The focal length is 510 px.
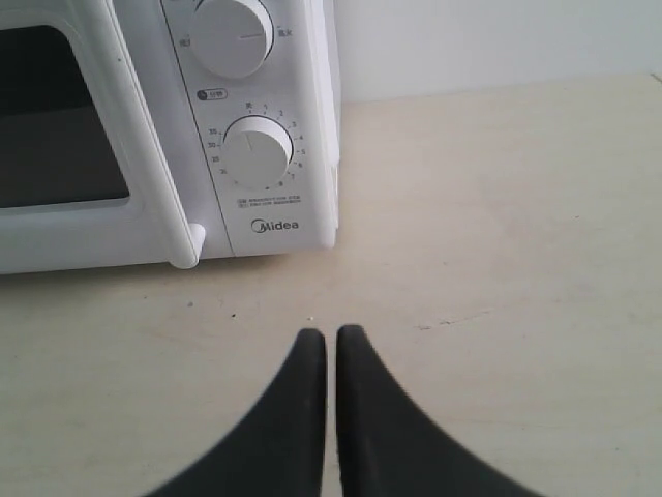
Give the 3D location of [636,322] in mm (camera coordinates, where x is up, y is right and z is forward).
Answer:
(-61, 198, 332)

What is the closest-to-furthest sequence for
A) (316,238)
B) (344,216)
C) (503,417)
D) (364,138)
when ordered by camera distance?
1. (503,417)
2. (316,238)
3. (344,216)
4. (364,138)

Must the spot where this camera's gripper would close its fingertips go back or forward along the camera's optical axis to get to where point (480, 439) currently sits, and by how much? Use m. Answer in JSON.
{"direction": "forward", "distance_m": 0.160}

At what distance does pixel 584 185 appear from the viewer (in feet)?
1.51

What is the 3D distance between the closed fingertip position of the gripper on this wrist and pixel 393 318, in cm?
24.4

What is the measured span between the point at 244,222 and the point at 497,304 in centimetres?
19.1

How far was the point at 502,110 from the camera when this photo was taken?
605 mm

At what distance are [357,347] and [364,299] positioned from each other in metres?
0.28

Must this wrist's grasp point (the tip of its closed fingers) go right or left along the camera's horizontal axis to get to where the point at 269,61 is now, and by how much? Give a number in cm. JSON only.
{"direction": "left", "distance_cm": 3.7}

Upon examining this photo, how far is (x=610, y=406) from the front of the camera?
287mm

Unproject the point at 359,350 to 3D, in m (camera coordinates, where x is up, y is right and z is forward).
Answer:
(-0.025, 0.006, 0.103)

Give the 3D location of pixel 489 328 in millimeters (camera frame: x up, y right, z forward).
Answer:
(-68, 107, 341)

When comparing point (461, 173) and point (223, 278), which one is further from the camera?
point (461, 173)

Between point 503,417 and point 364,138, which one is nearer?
point 503,417

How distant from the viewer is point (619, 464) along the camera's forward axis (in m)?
0.26

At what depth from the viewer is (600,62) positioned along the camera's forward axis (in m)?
0.62

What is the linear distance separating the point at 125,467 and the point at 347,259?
21.1 centimetres

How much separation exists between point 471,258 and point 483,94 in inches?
12.68

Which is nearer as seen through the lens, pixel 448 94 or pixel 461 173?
pixel 461 173

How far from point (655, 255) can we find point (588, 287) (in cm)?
6.5

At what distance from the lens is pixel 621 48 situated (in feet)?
2.01

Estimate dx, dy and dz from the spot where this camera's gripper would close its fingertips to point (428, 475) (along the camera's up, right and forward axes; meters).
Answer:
(0.003, 0.011, -0.057)

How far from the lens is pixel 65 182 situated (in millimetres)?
383

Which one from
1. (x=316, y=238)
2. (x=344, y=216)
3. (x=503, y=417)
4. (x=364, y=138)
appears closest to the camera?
(x=503, y=417)

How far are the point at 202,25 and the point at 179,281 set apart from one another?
0.698 ft

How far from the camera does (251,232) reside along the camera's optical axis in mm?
386

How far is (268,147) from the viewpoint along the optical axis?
0.33 meters
